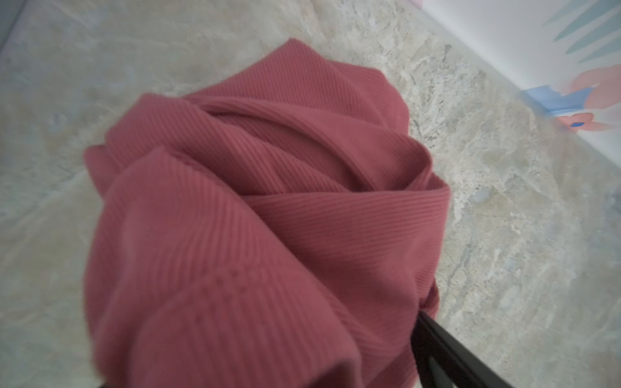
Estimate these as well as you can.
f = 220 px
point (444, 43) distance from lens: 155 mm.
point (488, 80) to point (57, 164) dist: 268 mm.
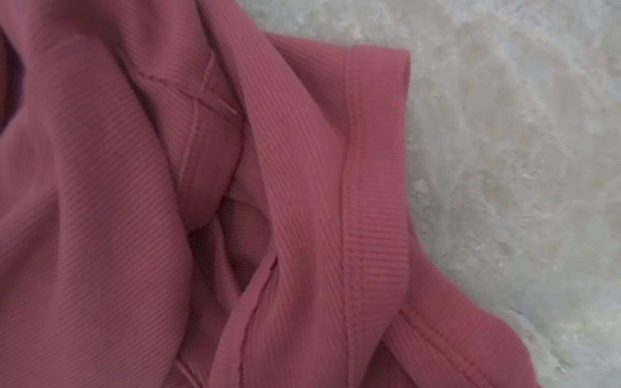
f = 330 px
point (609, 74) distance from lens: 98 mm.
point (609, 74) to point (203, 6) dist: 138 mm.
